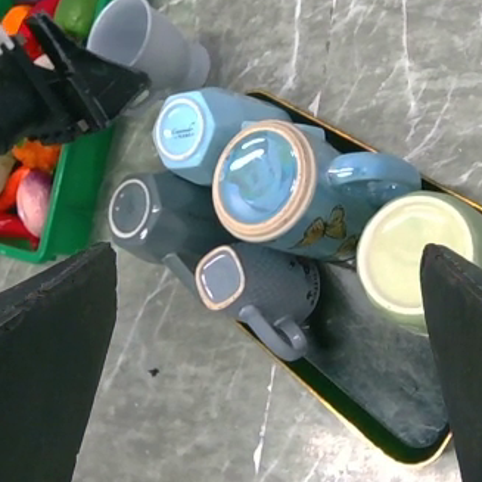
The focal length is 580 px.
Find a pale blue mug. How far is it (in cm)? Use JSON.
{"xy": [196, 123], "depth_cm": 42.7}
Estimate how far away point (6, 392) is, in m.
0.091
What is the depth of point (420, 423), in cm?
40.5
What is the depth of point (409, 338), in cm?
42.5
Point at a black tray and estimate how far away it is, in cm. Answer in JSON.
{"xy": [367, 367], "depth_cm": 43.7}
